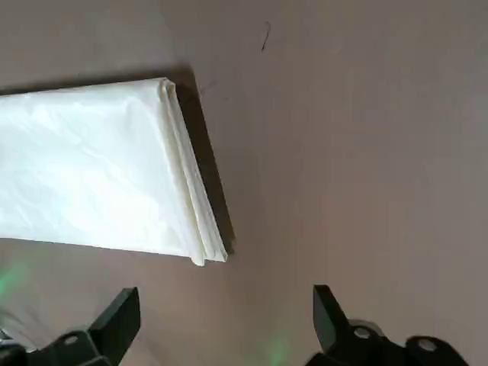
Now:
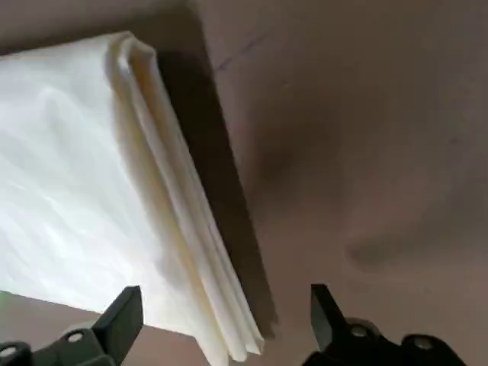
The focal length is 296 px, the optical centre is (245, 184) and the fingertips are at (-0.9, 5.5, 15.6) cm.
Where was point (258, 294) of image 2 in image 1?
[223, 222]
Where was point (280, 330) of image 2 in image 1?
[237, 249]
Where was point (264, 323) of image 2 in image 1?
[226, 242]
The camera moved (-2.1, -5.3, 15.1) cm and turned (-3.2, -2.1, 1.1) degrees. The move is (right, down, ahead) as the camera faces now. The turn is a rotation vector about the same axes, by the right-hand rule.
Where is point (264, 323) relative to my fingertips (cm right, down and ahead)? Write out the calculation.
Same point in image 1: (226, 242)
Lens distortion: small
With the camera's turn undone = (226, 242) rotated by (3.2, 2.1, -1.1) degrees = (238, 225)
Disparity in y = 225 - 323 = -98 px
Pixels from centre = 225 - 184 = 41 px
Depth = (focal length × move down - pixels from centre × move ahead) / disparity = (296 × (-5.3) - 41 × 15.1) / (-98) = (-1568.8 - 619.1) / (-98) = -2187.9 / (-98) = 22.3 cm
Right of the camera = (x - centre x) × depth / focal length = (264 - 245) × 22.3 / 296 = 1.4 cm
Down from the camera = (y - centre y) × depth / focal length = (323 - 184) × 22.3 / 296 = 10.5 cm
From the fingertips = (right, down, depth) - fingertips = (1.4, 10.5, 22.3) - (-0.9, 5.5, 15.6) = (2.3, 5.0, 6.7) cm
If I closed now, would that point be between the fingertips? no
